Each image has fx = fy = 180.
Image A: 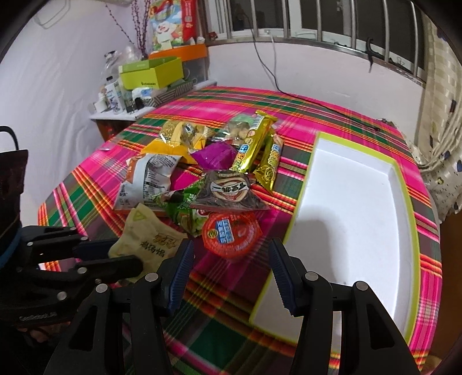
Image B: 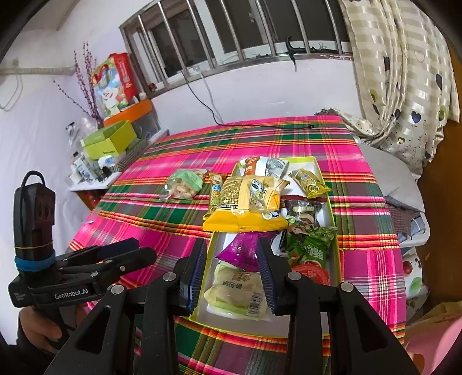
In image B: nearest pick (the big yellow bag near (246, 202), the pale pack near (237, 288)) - the pale pack
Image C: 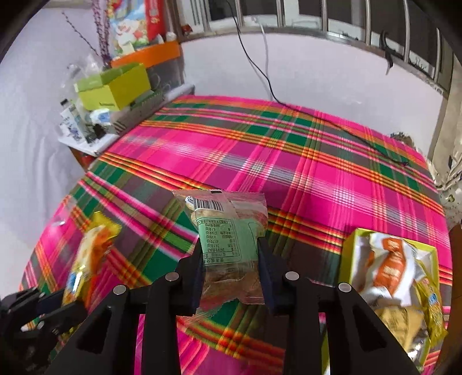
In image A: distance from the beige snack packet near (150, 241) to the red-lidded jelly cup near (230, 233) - 6.7 centimeters
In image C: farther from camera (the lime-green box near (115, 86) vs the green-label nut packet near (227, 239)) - the lime-green box
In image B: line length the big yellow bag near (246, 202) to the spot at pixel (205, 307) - 13.9 centimeters
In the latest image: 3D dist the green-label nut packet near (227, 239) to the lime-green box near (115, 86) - 50.8 centimeters
